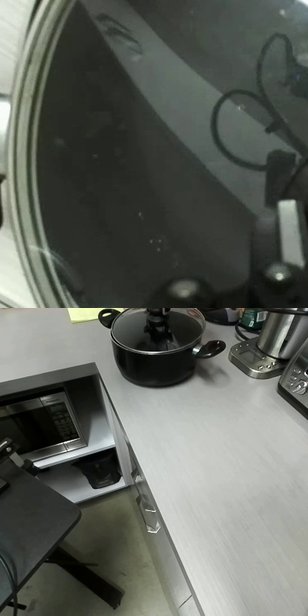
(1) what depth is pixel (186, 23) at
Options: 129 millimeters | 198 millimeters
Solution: 198 millimeters
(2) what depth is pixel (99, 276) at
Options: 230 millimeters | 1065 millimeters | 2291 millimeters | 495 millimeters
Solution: 230 millimeters
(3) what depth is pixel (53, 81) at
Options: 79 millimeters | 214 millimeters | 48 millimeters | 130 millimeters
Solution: 214 millimeters
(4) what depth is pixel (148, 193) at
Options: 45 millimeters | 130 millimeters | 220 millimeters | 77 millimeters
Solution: 220 millimeters
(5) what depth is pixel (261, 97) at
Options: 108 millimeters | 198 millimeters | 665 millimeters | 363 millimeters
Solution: 198 millimeters
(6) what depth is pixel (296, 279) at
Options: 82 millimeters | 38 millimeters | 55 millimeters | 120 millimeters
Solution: 120 millimeters
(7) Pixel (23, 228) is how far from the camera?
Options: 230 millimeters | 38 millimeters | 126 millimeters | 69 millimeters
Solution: 230 millimeters
